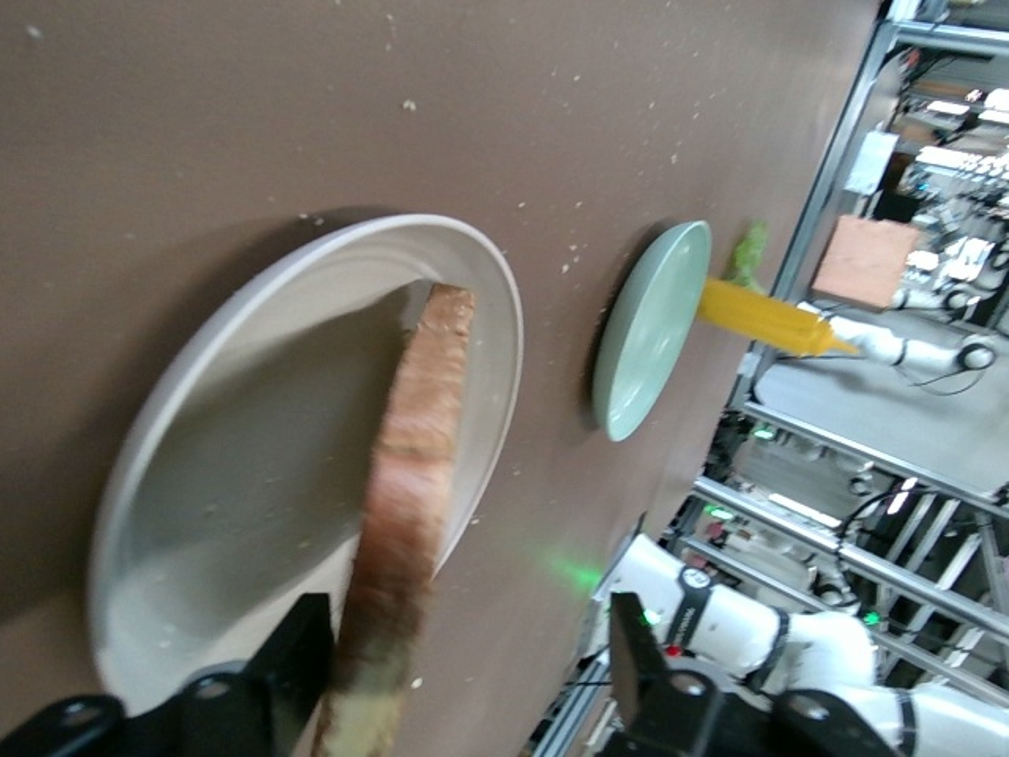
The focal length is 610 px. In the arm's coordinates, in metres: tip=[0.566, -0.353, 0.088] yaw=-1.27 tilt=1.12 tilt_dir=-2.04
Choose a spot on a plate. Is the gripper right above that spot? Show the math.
Plate: pixel (238, 459)
Spot straight below the gripper: (252, 474)
Error right in the picture ≈ -0.001 m
Error up in the picture ≈ 0.009 m
Picture right, in the arm's axes = (cos(yaw), sin(yaw)) = (cos(-1.27), sin(-1.27)) = (0.296, -0.955)
Picture up, in the arm's axes = (-sin(yaw), cos(yaw)) = (0.955, 0.296)
Move = error right × picture right + error up × picture up = -0.001 × (0.296, -0.955) + 0.009 × (0.955, 0.296) = (0.008, 0.004) m
Target = tip + move = (0.566, -0.353) + (0.008, 0.004) = (0.574, -0.349) m
Length of the move = √(0.008² + 0.004²) = 0.009 m
Lined up (within 0.02 m)? 0.009 < 0.02, so yes
